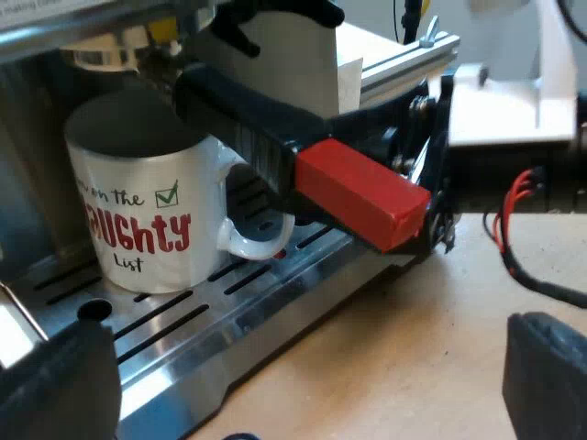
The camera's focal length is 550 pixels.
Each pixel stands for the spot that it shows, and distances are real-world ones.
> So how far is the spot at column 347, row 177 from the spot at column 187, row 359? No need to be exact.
The distance is about 16 cm.
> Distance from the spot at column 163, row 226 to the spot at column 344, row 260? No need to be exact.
About 13 cm.
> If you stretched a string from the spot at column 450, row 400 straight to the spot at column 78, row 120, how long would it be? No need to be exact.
27 cm or so.
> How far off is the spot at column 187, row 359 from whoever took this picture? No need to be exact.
Maybe 30 cm.
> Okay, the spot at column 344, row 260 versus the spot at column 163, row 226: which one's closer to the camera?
Closer: the spot at column 163, row 226
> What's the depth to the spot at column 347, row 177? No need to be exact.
It's about 19 cm away.
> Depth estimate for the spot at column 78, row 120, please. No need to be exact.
It's 30 cm away.
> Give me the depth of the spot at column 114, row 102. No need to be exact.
I'd say 31 cm.
